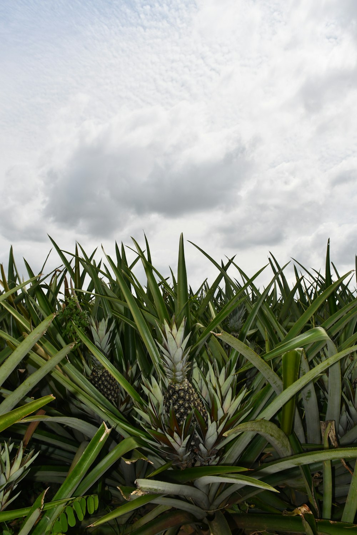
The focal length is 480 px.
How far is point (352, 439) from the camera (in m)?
1.39
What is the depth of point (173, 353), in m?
1.22
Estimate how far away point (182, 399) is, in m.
1.17
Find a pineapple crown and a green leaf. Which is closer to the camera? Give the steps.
Pineapple crown: pixel (174, 351), depth ≈ 121.2 cm
Green leaf: pixel (137, 317), depth ≈ 143.1 cm
Compare the depths: 121.2 < 143.1
Closer: pineapple crown
